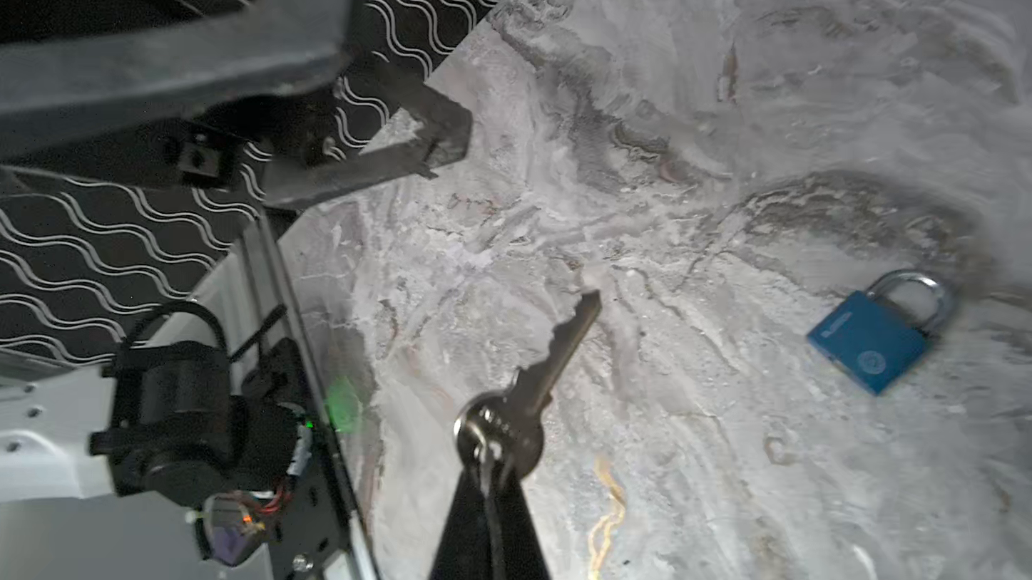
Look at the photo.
Longest side of the blue padlock at 871,335 — how long? Answer: Along its longest axis, the blue padlock at 871,335 measures 6.5cm.
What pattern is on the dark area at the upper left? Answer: Wavy white lines
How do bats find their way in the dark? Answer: Many bats use echolocation, making calls and listening for the echoes.
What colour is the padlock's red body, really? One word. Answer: Blue
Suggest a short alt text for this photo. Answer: A robot's wrist camera looks down at a key and a padlock on a marbled surface.
